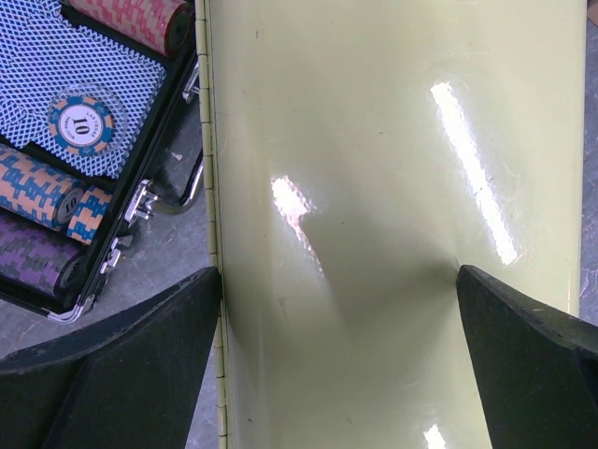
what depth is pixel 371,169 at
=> 139 mm
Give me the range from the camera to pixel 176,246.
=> 335 mm
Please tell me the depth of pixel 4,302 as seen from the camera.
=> 341 mm
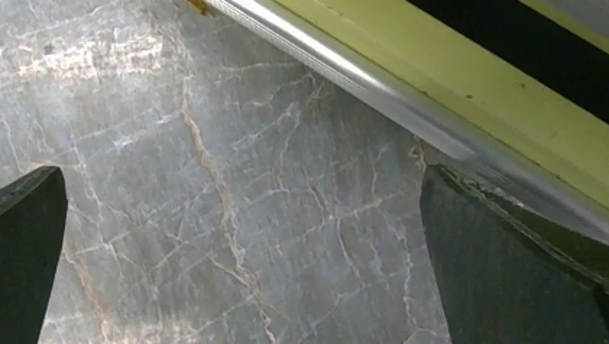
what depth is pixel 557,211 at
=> 141 mm
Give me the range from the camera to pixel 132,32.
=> 199 mm
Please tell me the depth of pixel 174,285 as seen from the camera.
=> 198 mm
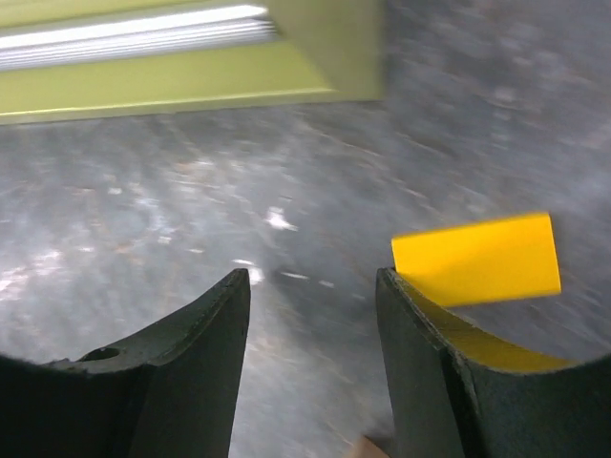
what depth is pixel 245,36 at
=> 89 mm
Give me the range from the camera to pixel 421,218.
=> 148 mm
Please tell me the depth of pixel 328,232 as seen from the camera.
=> 158 mm
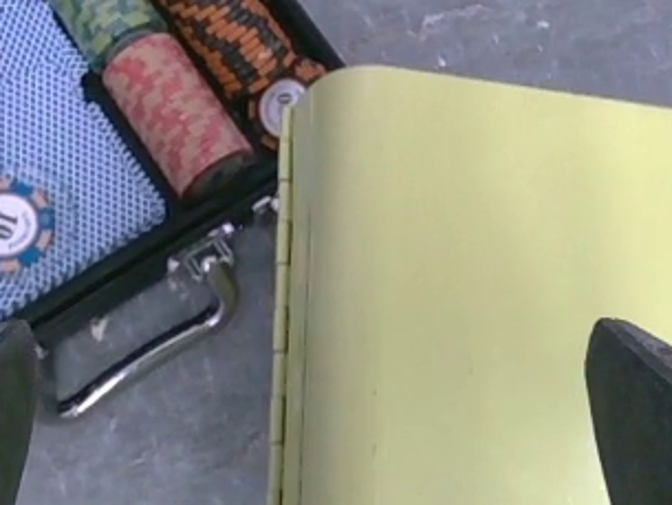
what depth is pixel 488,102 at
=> 266 mm
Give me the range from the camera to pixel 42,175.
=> 423 mm
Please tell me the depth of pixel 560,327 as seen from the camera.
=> 254 mm
